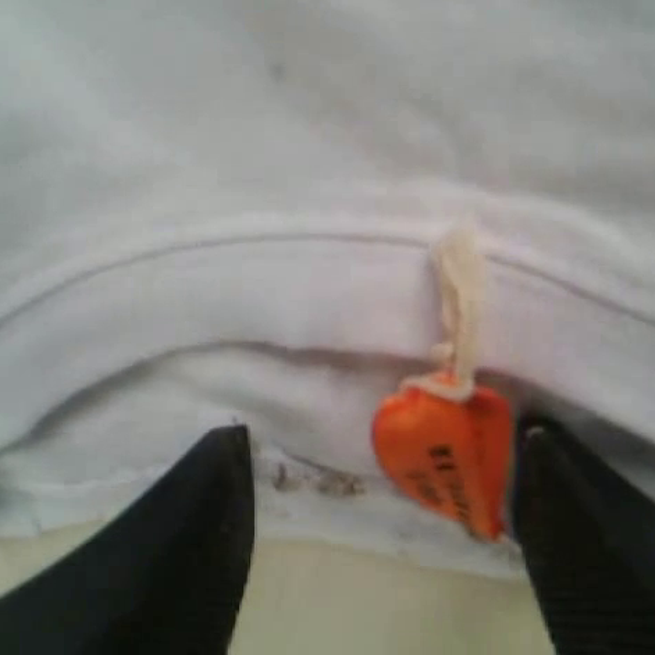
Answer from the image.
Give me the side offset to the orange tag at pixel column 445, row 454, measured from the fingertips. Probably 1.0 cm to the right.
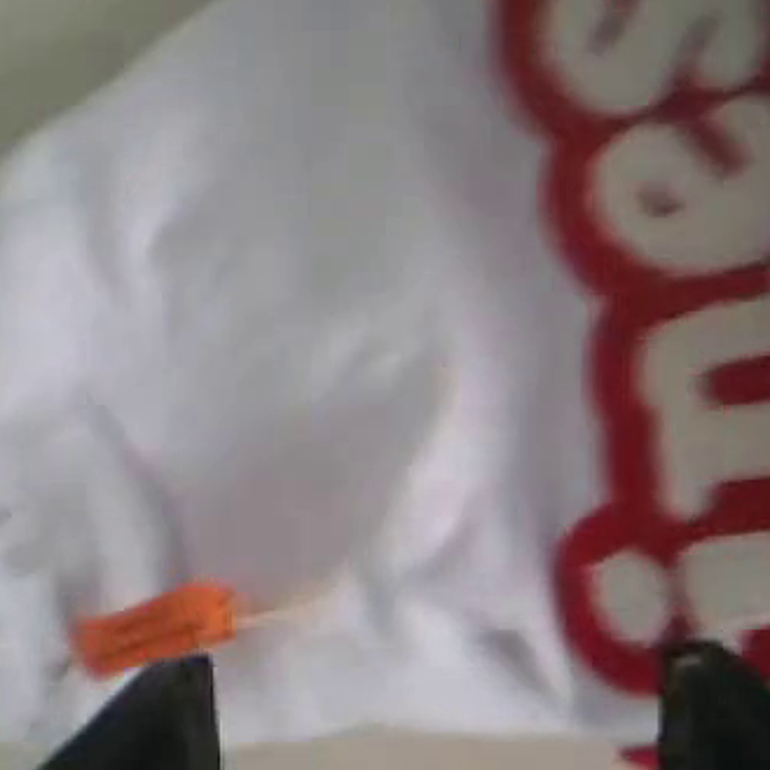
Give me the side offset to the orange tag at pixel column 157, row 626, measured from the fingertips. Probably 5.7 cm to the left.
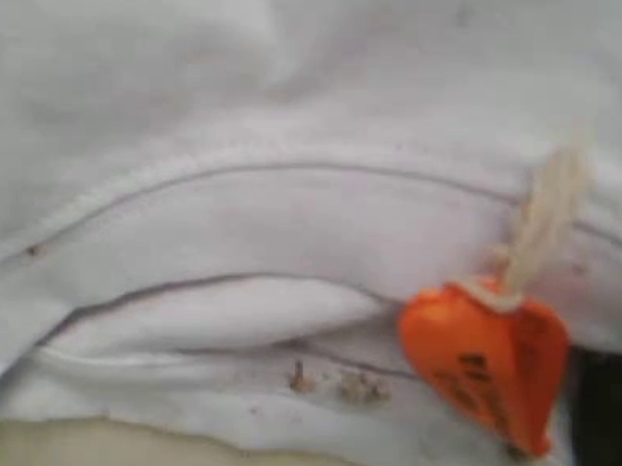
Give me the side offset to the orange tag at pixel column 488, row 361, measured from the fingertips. Probably 2.9 cm to the right.
